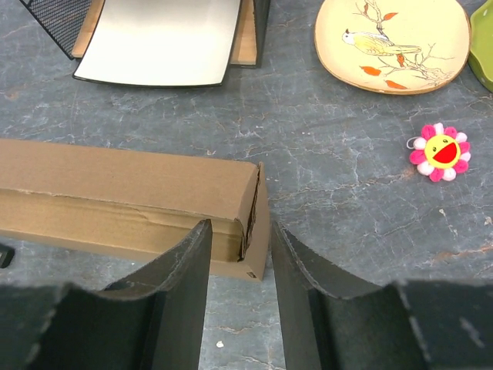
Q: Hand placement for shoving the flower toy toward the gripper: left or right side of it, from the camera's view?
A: right
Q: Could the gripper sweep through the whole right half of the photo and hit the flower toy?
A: yes
